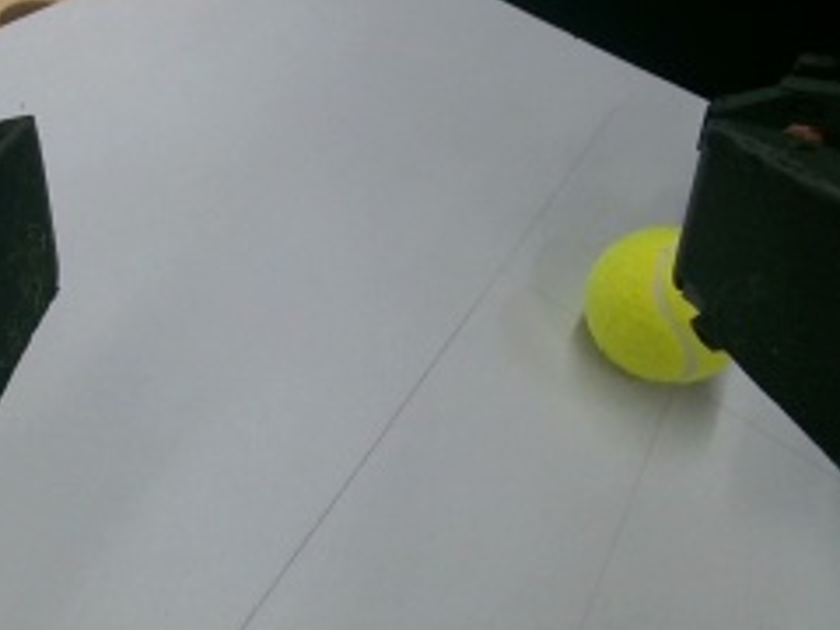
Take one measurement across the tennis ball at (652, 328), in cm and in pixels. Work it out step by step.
Physical size: about 6.1 cm
Edges: (619, 242), (673, 383)
Size in pixels = sqrt((673 - 619)^2 + (383 - 242)^2) = 151 px
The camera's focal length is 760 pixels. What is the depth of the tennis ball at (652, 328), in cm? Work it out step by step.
Distance = focal length * physical size / size in pixels = 760 * 6.1 / 151 = 30.7 cm
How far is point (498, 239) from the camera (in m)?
0.386
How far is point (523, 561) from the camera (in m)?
0.272
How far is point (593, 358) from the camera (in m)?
0.343
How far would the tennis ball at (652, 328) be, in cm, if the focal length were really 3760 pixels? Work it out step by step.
Distance = focal length * physical size / size in pixels = 3760 * 6.1 / 151 = 151.9 cm
